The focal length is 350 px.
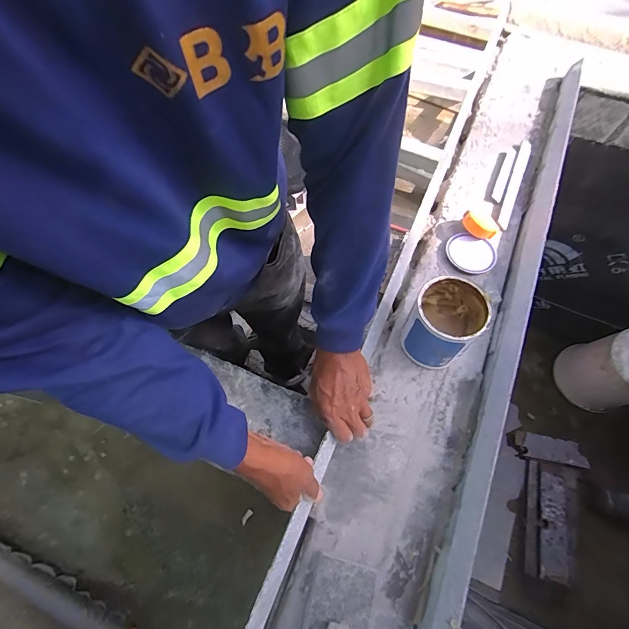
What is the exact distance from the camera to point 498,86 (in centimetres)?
88.6

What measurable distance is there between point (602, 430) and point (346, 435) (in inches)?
77.69

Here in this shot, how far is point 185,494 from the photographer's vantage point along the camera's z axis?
150.3 centimetres

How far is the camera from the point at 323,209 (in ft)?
1.146

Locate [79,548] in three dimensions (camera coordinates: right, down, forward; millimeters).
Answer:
(-910, 906, 1373)

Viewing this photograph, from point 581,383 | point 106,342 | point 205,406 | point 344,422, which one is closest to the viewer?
point 106,342

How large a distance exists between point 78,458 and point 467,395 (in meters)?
1.680

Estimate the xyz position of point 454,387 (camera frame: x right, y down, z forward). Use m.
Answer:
(0.221, 0.116, 0.563)

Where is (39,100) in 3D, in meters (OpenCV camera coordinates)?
(-0.127, -0.099, 0.164)

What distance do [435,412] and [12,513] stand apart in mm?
1807

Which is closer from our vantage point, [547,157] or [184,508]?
[547,157]

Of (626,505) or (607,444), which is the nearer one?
(626,505)

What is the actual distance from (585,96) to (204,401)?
113.2 cm

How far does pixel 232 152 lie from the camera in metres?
0.250

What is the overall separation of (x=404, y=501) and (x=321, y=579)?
0.485ft

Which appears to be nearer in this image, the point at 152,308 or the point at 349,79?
the point at 349,79

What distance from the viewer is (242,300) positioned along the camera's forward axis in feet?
1.791

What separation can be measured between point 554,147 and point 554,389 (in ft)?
4.452

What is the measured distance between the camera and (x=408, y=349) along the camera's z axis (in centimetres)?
57.0

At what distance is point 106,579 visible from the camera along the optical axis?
4.354 feet

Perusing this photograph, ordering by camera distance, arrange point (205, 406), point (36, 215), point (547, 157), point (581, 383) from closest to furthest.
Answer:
point (36, 215) → point (205, 406) → point (547, 157) → point (581, 383)

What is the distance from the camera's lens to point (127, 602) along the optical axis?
1301 millimetres

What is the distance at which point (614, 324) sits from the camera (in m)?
1.572
